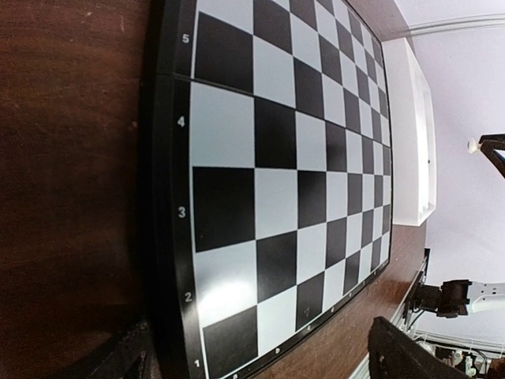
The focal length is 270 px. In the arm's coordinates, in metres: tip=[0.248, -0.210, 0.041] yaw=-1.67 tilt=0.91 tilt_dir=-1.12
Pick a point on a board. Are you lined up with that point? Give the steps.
Board: pixel (269, 146)
Where the gripper would land if it went straight down: (222, 316)
Offset right in the picture ≈ 0.027 m
Offset up in the picture ≈ 0.078 m
Picture right, in the arm's axes = (cos(yaw), sin(yaw)) = (cos(-1.67), sin(-1.67)) = (-0.099, -0.995)
Picture up, in the arm's axes = (-sin(yaw), cos(yaw)) = (0.995, -0.099)
Move = offset right × picture right + offset up × picture up = 0.027 × (-0.099, -0.995) + 0.078 × (0.995, -0.099) = (0.075, -0.035) m
Goal = tip + move = (0.248, -0.210) + (0.075, -0.035) = (0.323, -0.245) m
Length of the move = √(0.075² + (-0.035)²) = 0.083 m
Lined up (within 0.02 m)? 0.083 ≥ 0.02, so no
